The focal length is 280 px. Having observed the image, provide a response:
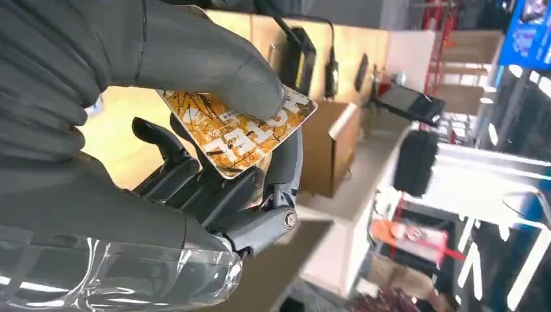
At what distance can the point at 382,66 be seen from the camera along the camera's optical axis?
162.3 cm

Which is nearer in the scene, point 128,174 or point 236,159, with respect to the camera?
point 236,159

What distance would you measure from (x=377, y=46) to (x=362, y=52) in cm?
25.7

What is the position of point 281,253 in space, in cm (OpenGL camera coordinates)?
(0.7, -13.9, -40.7)

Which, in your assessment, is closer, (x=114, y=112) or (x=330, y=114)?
(x=114, y=112)

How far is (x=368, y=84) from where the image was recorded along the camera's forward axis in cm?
143.5

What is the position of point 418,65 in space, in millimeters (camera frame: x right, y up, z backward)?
(822, 533, -1614)

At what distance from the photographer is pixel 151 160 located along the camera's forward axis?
0.419 metres

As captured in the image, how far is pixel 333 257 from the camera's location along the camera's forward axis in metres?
0.612

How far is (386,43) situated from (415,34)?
165mm

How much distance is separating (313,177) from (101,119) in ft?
1.938

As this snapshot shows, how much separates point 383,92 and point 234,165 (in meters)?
1.604

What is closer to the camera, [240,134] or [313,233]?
[240,134]

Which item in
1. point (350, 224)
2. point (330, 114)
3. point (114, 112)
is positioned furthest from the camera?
point (330, 114)

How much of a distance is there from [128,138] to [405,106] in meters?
1.370

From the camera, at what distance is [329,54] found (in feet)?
2.927

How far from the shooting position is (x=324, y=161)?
30.77 inches

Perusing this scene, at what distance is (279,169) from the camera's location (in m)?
0.138

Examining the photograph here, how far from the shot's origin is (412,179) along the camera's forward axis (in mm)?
1053

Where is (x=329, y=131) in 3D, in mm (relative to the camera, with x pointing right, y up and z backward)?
(139, 70, -744)

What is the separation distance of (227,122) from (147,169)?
0.343m

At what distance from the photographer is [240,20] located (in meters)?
0.508

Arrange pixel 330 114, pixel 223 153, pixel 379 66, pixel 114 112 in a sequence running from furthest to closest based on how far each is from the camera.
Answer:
1. pixel 379 66
2. pixel 330 114
3. pixel 114 112
4. pixel 223 153
